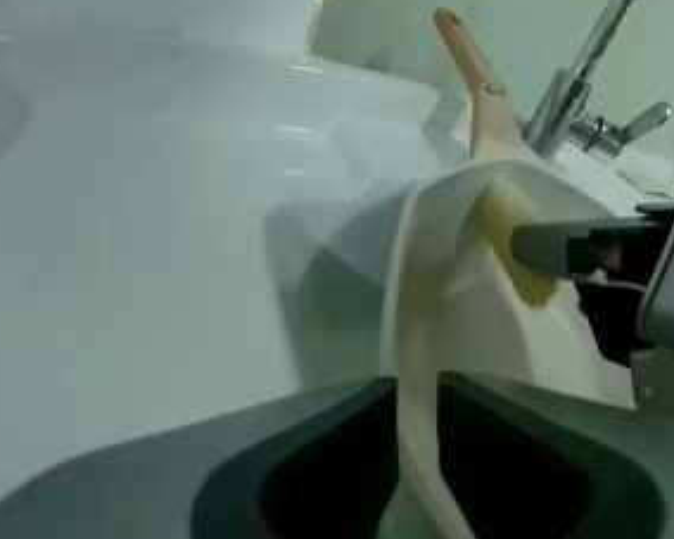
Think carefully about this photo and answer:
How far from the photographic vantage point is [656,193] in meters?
0.449

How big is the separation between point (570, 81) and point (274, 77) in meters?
0.281

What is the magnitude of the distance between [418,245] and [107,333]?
6.87 inches

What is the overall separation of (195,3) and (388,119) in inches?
7.27

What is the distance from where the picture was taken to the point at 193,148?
23.2 cm

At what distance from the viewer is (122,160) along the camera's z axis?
0.209 metres

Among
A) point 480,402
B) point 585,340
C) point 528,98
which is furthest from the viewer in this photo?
point 528,98

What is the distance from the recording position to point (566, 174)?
35.4cm

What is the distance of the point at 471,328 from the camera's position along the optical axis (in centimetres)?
26.3

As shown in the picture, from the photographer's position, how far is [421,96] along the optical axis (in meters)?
0.297

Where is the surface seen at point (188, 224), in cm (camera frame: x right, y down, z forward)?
(-7.9, -2.2, 19.0)

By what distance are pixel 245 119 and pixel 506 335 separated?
0.266m

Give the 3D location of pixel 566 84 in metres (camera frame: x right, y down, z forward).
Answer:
(0.221, -0.178, 0.272)

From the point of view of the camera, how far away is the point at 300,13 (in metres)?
0.241

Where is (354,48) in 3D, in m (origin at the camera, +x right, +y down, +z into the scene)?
(0.013, -0.281, 0.407)

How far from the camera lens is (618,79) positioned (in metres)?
0.514

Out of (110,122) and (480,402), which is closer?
(480,402)

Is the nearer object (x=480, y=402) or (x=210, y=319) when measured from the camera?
(x=480, y=402)

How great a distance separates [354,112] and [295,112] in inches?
2.04

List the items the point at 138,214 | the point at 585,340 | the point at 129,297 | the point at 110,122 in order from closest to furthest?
the point at 129,297 < the point at 138,214 < the point at 110,122 < the point at 585,340

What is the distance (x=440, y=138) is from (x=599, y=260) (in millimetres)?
207

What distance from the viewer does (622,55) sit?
47.6 centimetres

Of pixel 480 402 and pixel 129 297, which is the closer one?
pixel 480 402
